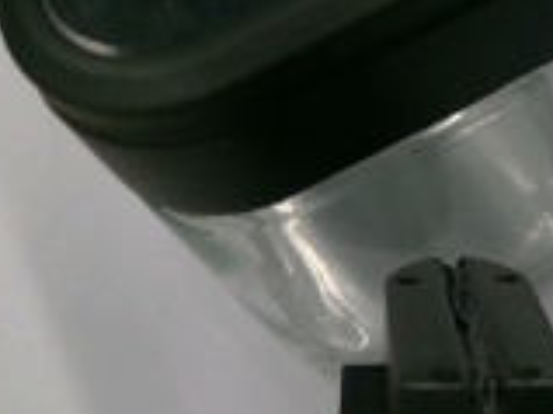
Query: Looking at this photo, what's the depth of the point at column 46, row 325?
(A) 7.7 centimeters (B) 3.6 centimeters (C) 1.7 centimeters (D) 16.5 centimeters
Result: D
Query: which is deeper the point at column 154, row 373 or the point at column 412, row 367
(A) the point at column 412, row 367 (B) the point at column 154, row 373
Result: B
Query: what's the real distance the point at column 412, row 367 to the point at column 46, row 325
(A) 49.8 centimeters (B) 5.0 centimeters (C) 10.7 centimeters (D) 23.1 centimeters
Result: C
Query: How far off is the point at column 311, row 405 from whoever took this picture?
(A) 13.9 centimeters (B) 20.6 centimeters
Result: A
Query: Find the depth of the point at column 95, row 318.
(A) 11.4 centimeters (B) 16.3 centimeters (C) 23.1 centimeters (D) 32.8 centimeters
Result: B
